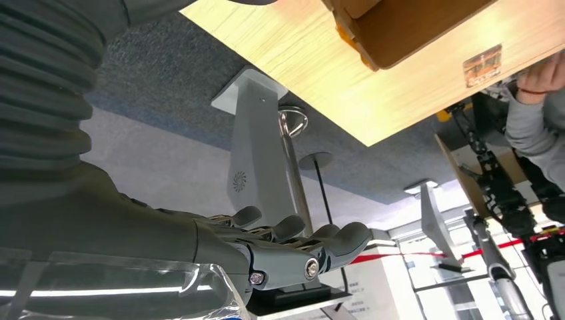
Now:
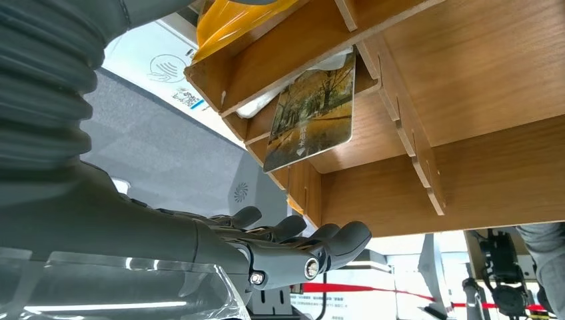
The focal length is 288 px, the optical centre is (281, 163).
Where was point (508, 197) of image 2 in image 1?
out of view
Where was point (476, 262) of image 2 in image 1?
[476, 201]
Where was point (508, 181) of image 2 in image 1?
out of view
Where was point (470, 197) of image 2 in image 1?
out of view
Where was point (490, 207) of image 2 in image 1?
out of view
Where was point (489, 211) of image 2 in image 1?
out of view
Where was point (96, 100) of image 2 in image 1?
hidden
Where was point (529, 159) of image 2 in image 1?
out of view
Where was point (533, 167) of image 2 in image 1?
out of view
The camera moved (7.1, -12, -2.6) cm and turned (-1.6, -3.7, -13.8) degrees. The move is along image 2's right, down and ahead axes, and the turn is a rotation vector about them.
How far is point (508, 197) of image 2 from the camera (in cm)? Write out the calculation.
Match in image 1: out of view, so can't triangulate
Depth by eye ~ 17.1 cm
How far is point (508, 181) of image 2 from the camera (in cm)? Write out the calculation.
Match in image 1: out of view, so can't triangulate
Depth by eye ~ 17.5 cm
